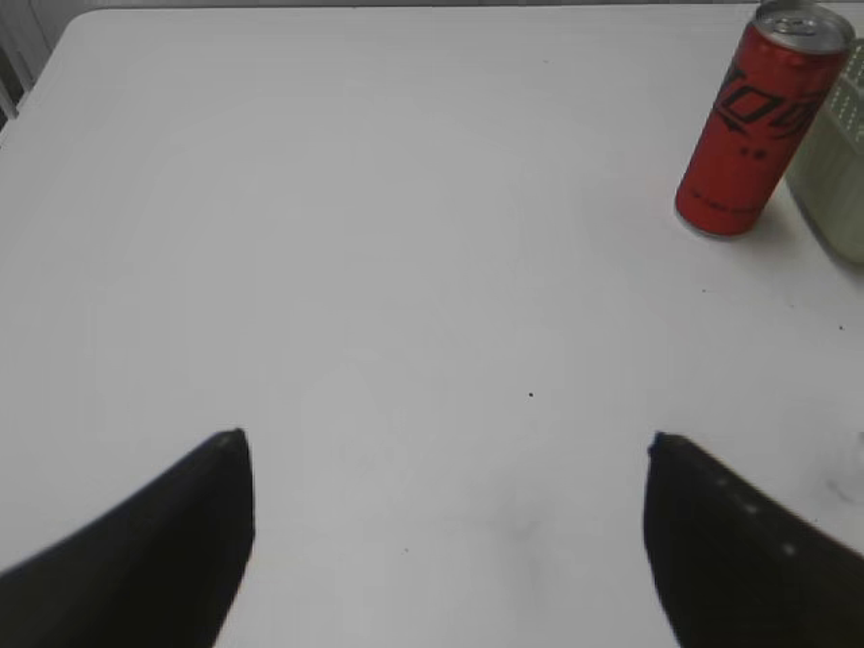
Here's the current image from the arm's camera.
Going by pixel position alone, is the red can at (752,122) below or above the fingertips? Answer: The red can at (752,122) appears above the fingertips in the shot.
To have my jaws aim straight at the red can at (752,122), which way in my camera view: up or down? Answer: Needs to go up.
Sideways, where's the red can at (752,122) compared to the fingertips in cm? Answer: Roughly 19.0 centimetres right for the red can at (752,122).
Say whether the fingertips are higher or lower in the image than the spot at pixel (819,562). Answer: The fingertips are higher in the image.
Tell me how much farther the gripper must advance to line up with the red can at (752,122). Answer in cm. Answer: 31.8 centimetres from the fingertips.
